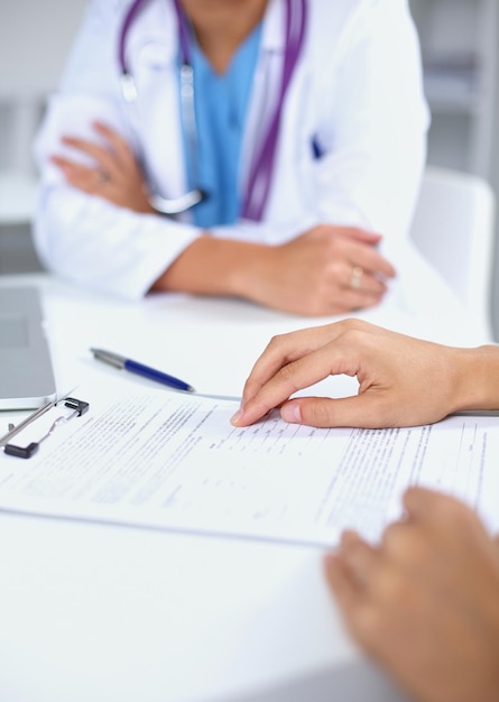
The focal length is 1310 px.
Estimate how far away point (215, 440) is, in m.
1.246
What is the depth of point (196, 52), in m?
2.047
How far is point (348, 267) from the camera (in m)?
1.714
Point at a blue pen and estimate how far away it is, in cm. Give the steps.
Position in the image: (140, 369)
Edges: (91, 350), (193, 390)
Span in pixels = sqrt((193 - 91)**2 + (390 - 350)**2) = 110 px
Physical span ~ 12.0 cm
Depth = focal length * physical span / span in pixels = 1310 * 12.0 / 110 = 142.9 cm
